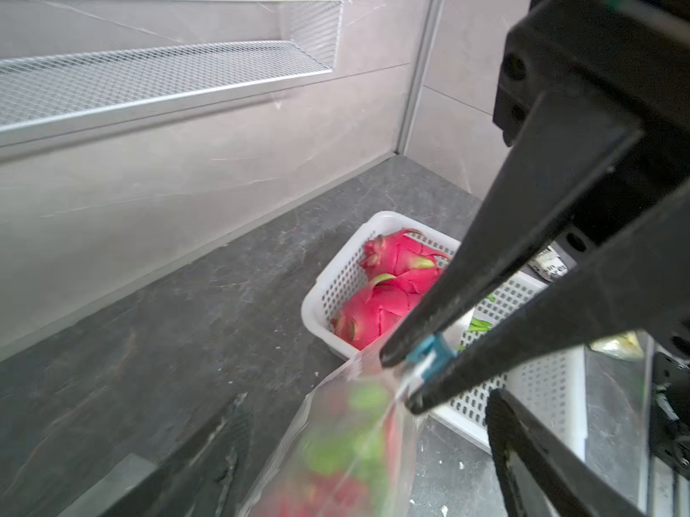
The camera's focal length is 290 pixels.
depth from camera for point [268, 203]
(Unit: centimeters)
65.6 cm or so.
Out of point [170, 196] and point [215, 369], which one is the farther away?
I'd go with point [170, 196].
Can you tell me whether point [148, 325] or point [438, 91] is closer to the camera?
Point [148, 325], by the look of it.
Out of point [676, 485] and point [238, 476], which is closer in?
point [238, 476]
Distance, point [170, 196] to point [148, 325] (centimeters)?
Approximately 19.1 cm.
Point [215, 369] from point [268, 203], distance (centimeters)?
Around 34.8 cm.
